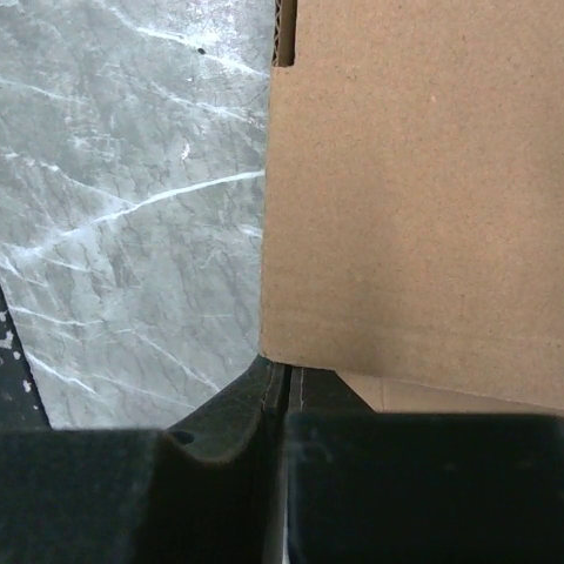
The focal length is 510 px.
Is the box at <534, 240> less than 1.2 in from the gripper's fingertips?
no
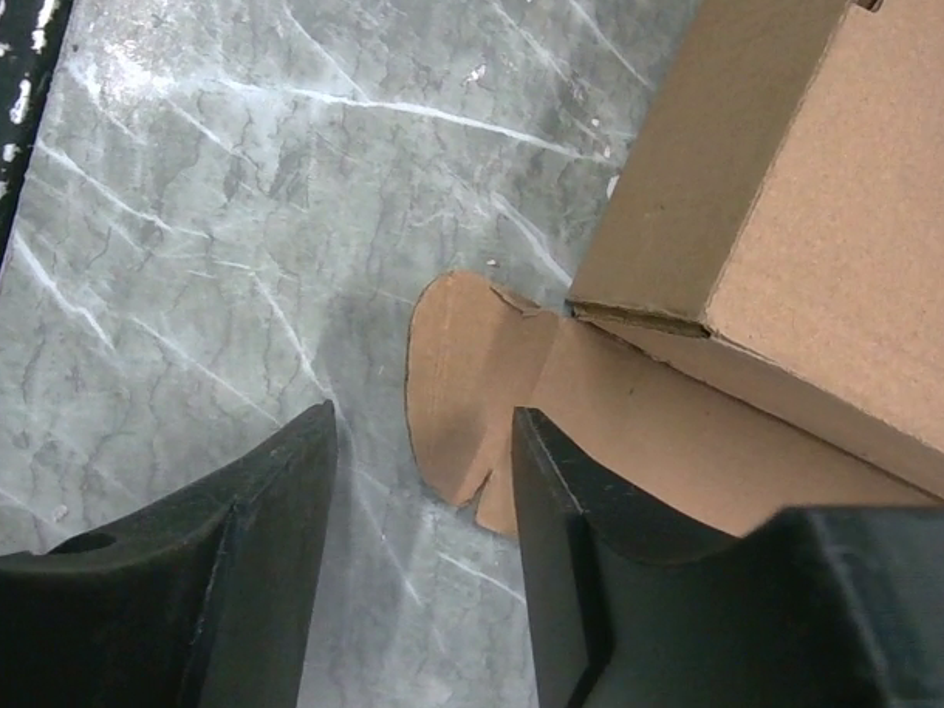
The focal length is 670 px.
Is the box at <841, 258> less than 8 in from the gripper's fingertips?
yes
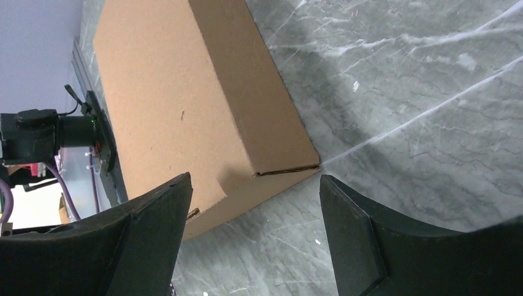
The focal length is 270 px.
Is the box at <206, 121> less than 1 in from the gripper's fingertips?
no
